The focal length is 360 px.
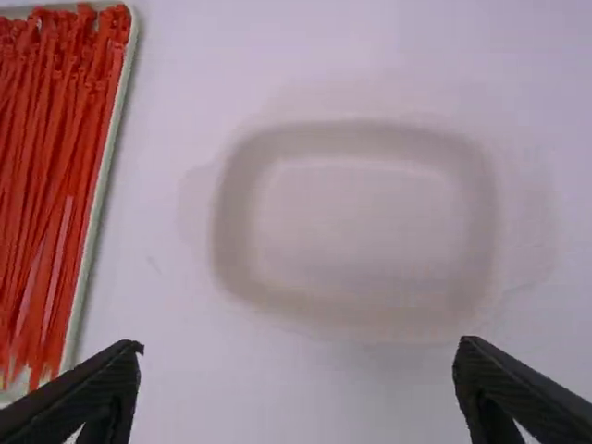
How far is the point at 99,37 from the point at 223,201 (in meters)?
0.227

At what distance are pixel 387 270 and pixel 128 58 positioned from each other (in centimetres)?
29.6

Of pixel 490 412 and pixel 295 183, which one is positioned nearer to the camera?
pixel 490 412

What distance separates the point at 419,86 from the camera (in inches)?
10.89

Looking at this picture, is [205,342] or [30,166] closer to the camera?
[205,342]

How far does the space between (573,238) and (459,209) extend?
0.241 ft

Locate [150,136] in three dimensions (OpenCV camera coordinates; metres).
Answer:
(-0.132, -0.081, 0.324)

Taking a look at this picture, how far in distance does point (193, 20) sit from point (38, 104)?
167 millimetres

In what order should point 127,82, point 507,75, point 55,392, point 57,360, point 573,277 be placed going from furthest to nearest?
point 127,82, point 57,360, point 507,75, point 573,277, point 55,392

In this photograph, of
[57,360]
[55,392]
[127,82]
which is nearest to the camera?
[55,392]

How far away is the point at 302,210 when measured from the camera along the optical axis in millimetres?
279

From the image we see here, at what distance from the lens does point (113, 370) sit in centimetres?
8.2

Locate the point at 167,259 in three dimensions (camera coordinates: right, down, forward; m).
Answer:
(-0.107, 0.027, 0.300)

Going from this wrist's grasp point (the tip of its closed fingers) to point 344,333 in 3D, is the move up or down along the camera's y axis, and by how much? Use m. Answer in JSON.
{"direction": "down", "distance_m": 0.042}

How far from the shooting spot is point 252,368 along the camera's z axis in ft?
0.885

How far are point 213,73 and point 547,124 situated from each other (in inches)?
10.50

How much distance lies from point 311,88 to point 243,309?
7.30 inches

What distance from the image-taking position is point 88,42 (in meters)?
0.347

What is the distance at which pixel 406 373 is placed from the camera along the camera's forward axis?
0.805 feet

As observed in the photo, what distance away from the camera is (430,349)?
0.244 meters

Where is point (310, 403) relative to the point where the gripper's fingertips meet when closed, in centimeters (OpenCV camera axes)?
(0.9, 9.1, 16.1)

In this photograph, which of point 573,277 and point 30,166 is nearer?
point 573,277

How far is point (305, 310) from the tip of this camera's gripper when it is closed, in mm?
175

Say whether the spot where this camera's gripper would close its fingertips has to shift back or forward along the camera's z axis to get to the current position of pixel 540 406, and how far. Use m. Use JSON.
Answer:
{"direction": "back", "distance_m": 0.032}

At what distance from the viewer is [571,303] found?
230 mm

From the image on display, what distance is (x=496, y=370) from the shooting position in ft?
0.248

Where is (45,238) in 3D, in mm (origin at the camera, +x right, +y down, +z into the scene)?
(-223, 11, 319)
